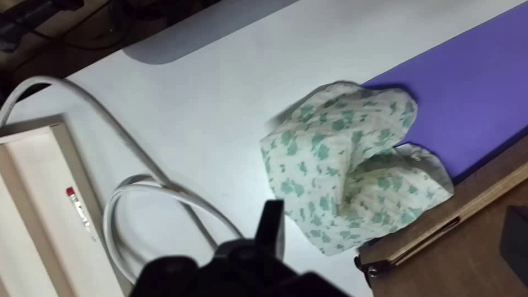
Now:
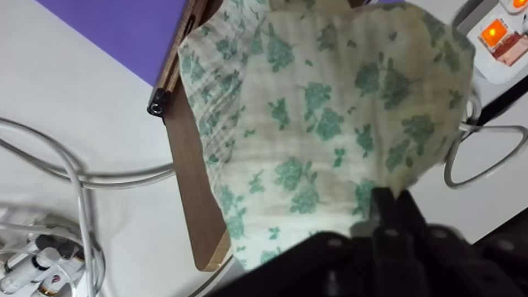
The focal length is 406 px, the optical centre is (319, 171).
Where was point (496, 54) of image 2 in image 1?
out of view
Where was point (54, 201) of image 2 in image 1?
hidden
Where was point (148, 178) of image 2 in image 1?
out of view
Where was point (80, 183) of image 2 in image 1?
hidden
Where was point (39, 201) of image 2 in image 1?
hidden
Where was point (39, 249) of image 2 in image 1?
out of view
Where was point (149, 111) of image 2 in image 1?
[358, 265]
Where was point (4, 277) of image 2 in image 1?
out of view
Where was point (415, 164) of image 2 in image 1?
moved
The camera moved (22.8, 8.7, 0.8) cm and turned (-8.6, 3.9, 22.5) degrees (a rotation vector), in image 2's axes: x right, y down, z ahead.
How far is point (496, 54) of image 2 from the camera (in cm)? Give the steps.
Same point in image 1: out of view, so can't triangulate
Depth by eye ~ 45.3 cm
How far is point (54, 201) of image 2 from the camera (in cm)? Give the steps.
Same point in image 1: hidden, so can't triangulate
Depth by eye ~ 53.4 cm
